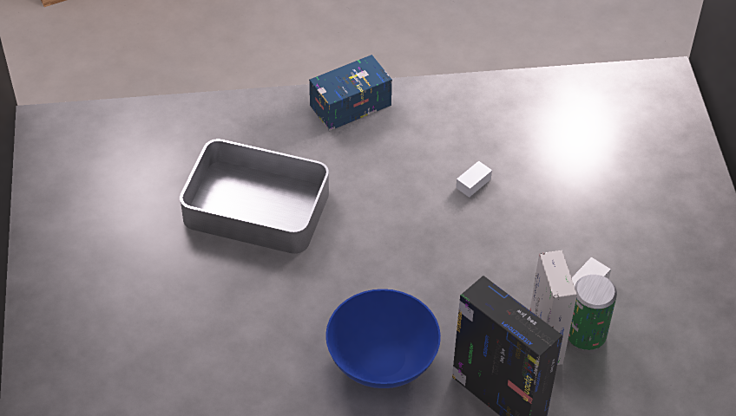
What gripper opening do I need for the can located at (592, 311)?
-> 0.06 m.
From the camera's point of view, which is nearer: the block located at (474, 178) or the box located at (555, 295)?
[A] the block
[B] the box
-> [B]
Estimate the camera's range to the can located at (592, 311).
[A] 15.54 m
[B] 2.26 m
[C] 8.17 m
[D] 4.30 m
-> [B]
